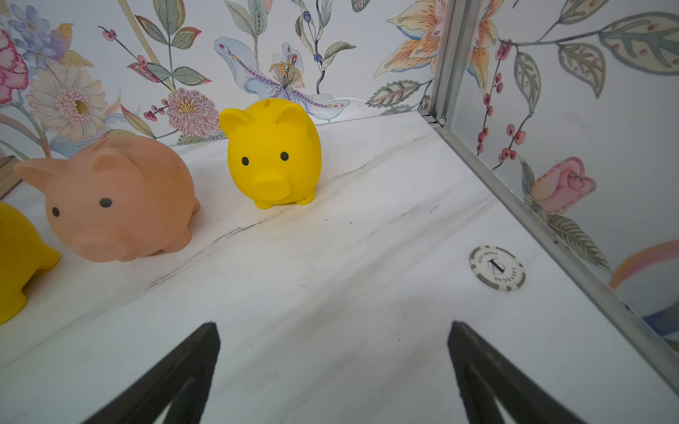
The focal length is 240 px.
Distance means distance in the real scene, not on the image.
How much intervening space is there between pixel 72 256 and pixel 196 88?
0.295 m

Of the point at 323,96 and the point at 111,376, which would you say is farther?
the point at 323,96

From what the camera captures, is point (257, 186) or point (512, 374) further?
point (257, 186)

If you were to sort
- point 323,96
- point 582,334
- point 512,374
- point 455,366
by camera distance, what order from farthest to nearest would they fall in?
point 323,96, point 582,334, point 455,366, point 512,374

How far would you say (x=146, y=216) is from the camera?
0.652 ft

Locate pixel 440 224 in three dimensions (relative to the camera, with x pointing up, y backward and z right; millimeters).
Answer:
(-20, -244, 112)

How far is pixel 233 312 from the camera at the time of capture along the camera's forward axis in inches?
7.83

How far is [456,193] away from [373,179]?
97 mm

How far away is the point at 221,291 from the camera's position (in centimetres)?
21.3

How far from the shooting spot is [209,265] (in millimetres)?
234

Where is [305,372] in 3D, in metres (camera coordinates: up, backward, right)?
(-0.109, -0.164, -0.018)

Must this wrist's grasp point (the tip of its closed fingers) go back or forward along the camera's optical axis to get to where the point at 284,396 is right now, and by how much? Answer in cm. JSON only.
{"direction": "forward", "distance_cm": 6.0}

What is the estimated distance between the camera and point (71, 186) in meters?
0.178

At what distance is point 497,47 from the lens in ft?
1.105

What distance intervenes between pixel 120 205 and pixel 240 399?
16.2 centimetres

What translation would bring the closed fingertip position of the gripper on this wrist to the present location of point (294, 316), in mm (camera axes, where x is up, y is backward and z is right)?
(-34, -96, -30)

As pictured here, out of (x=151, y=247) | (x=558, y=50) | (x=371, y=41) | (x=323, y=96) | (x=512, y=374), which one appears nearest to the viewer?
(x=512, y=374)

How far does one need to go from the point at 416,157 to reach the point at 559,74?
0.166 metres

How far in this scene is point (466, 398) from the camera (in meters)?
0.086

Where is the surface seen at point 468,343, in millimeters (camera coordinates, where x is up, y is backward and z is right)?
(-46, -84, 49)

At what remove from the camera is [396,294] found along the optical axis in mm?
197

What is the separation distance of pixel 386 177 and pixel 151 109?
431 millimetres

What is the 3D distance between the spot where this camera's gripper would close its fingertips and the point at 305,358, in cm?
9.4

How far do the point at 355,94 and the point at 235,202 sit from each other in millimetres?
300

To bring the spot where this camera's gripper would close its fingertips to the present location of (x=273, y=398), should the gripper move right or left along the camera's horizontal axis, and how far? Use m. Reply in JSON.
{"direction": "left", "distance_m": 0.038}

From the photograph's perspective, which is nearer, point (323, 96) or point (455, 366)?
point (455, 366)

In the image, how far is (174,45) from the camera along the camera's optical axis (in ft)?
1.246
